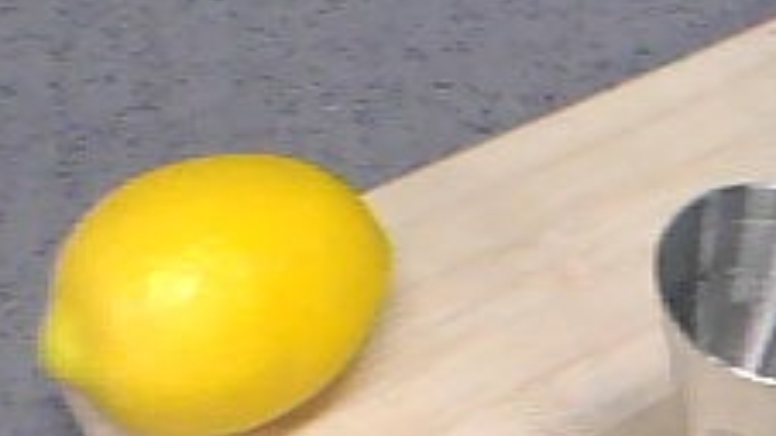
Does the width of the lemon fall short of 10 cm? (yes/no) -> yes
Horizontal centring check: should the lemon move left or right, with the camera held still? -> right
